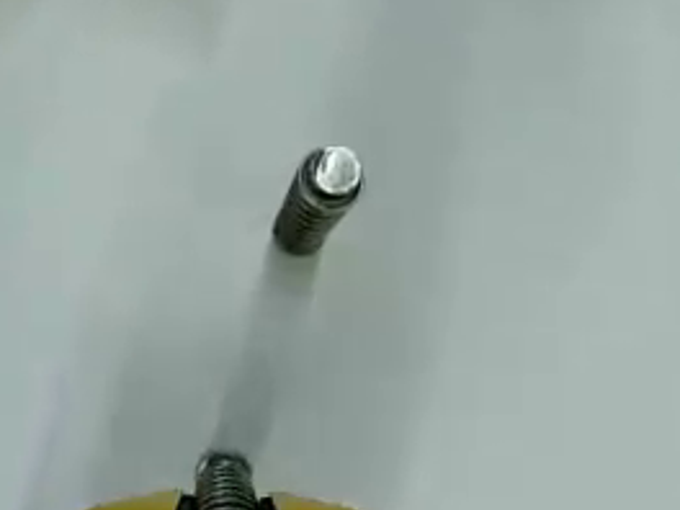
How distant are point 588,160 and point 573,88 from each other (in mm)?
33

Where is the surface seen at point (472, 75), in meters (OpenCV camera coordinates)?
(0.054, -0.069, 0.203)

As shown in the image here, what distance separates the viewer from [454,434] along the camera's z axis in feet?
0.567

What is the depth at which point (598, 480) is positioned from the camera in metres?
0.183

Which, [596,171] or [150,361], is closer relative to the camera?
[150,361]

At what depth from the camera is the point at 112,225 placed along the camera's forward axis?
161 mm

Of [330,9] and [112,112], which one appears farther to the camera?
[330,9]

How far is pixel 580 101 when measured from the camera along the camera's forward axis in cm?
21.4

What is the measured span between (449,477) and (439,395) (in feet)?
0.093

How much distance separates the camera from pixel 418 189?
187 mm

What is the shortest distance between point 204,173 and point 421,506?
13.0 centimetres

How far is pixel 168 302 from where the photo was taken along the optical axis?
0.160m

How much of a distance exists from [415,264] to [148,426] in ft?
0.328

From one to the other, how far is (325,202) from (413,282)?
0.069 meters

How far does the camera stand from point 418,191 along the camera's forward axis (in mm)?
187

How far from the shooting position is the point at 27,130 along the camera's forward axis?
160 millimetres

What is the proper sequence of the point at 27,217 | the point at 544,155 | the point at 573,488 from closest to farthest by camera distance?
the point at 27,217 → the point at 573,488 → the point at 544,155

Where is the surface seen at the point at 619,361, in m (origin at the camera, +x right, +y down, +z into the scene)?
(0.113, 0.040, 0.194)

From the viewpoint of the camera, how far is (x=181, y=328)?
16.0cm

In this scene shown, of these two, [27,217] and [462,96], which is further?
[462,96]

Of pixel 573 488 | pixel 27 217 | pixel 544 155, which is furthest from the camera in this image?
pixel 544 155

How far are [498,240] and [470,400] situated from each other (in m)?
0.056

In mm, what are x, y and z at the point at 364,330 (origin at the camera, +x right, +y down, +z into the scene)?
(8, 24, 173)
